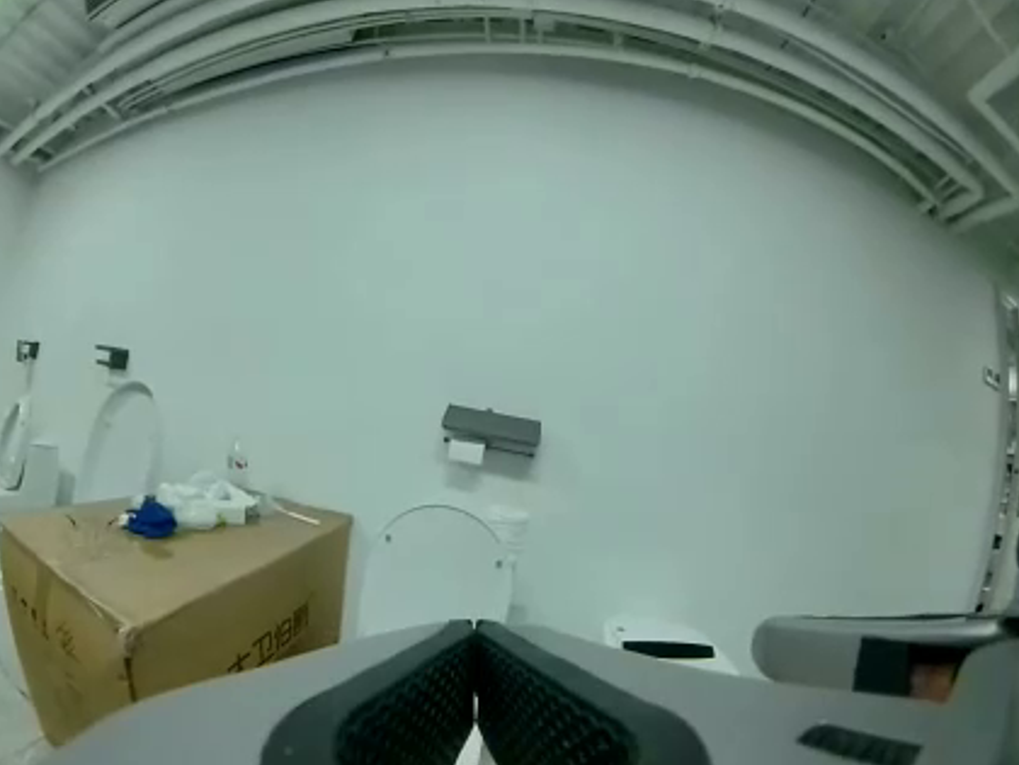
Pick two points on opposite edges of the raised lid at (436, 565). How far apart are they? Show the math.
Actual span ≈ 36.6 cm
Opposite edges: (363, 573), (511, 558)
Span in pixels = √((511 − 363)² + (573 − 558)²) = 149 px
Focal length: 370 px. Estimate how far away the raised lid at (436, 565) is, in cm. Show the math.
Depth = focal length × actual span ÷ span in pixels = 370 × 36.6 ÷ 149 = 90.9 cm
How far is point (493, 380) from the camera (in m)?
1.125
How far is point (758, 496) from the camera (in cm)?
103.1
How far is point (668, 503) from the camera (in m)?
1.068
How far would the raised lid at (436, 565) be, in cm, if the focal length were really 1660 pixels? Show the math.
Depth = focal length × actual span ÷ span in pixels = 1660 × 36.6 ÷ 149 = 407.8 cm
